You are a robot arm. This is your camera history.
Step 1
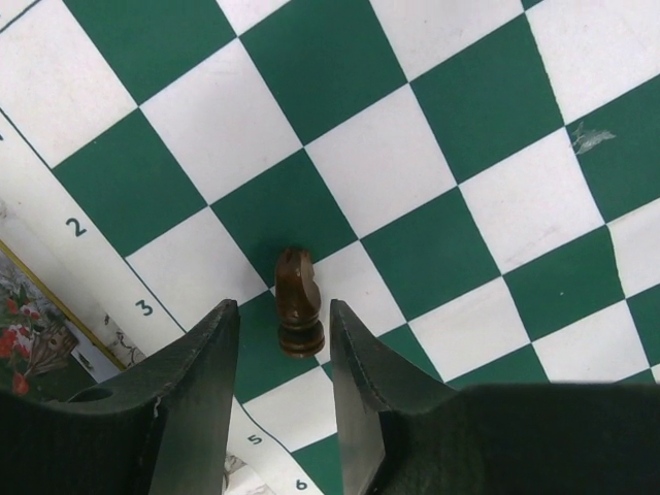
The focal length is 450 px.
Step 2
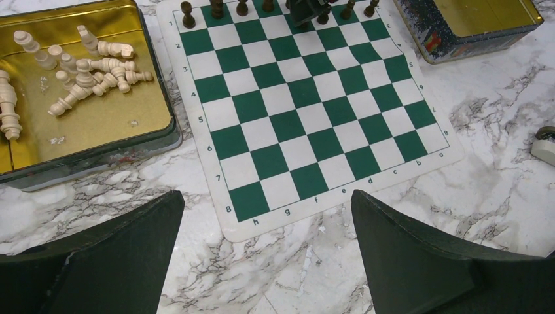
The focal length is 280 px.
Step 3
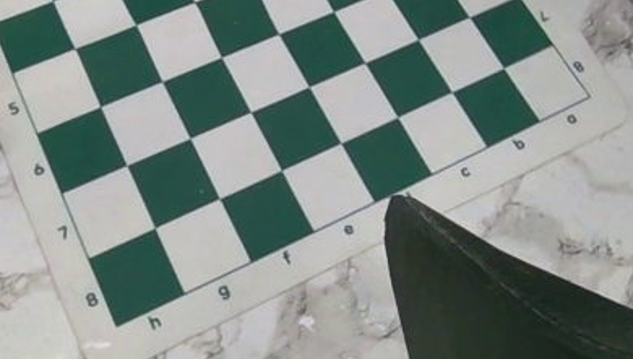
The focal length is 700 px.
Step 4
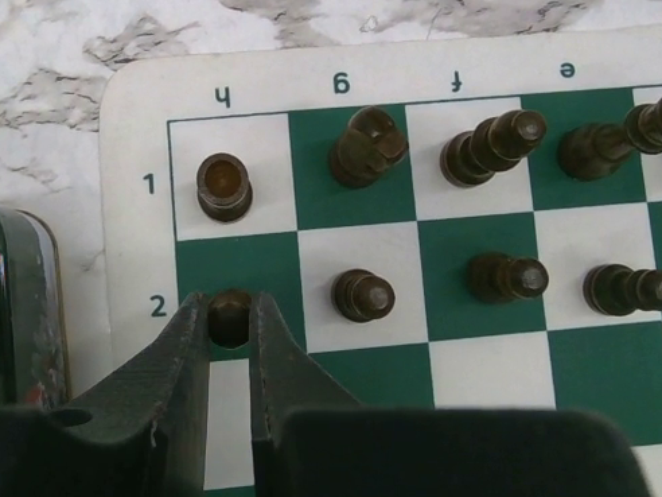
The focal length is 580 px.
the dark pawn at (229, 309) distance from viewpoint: 154 mm
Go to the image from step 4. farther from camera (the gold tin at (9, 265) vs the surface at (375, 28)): the surface at (375, 28)
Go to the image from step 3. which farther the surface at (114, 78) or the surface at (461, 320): the surface at (114, 78)
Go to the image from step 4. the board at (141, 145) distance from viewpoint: 174 mm
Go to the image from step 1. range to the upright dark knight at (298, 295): 141 mm
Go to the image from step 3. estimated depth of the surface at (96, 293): 344 mm
